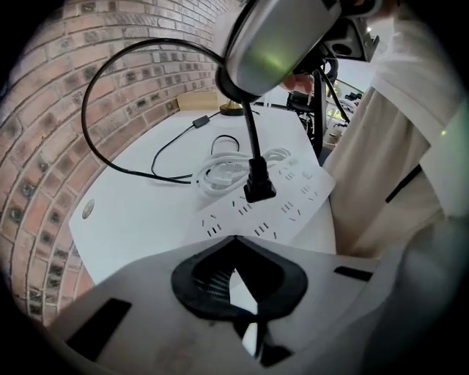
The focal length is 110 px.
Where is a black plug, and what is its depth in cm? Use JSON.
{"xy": [259, 187], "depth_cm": 8.1}
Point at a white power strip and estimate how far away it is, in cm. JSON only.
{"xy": [303, 185], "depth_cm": 14.5}
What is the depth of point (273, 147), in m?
0.26
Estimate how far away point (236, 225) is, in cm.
11.8
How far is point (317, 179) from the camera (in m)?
0.15
